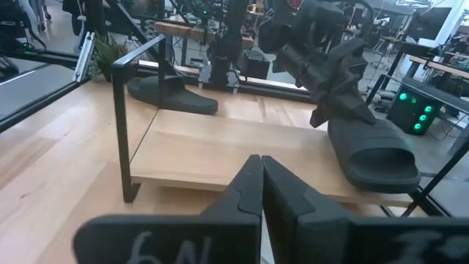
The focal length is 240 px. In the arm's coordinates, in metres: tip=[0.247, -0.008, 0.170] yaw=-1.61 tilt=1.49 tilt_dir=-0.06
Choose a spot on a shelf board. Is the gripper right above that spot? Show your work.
Shelf board: pixel (219, 149)
Spot straight below the gripper: below the image
Offset right in the image ≈ -0.009 m
Offset up in the image ≈ 0.230 m
Image right, in the arm's axes = (cos(yaw), sin(yaw)) = (cos(-1.61), sin(-1.61)) = (-0.039, -0.999)
Image up, in the arm's axes = (-sin(yaw), cos(yaw)) = (0.999, -0.039)
Move = offset right × image right + offset up × image up = -0.009 × (-0.039, -0.999) + 0.230 × (0.999, -0.039) = (0.230, 0.000) m
Target = tip + move = (0.247, -0.008) + (0.230, 0.000) = (0.477, -0.008) m
Distance to move = √(0.230² + 0.000²) = 0.230 m
Lined up (within 0.02 m)? 0.230 ≥ 0.02, so no
